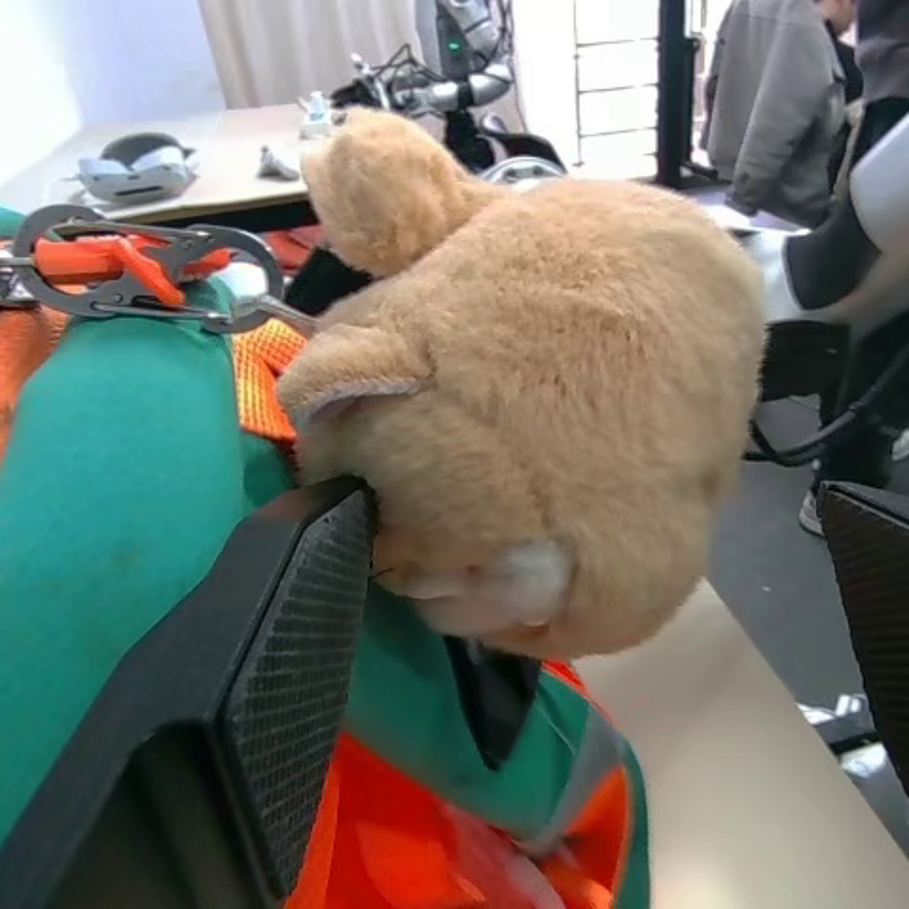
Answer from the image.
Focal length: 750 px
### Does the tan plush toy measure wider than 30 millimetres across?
Yes

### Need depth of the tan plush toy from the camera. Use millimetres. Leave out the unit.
110

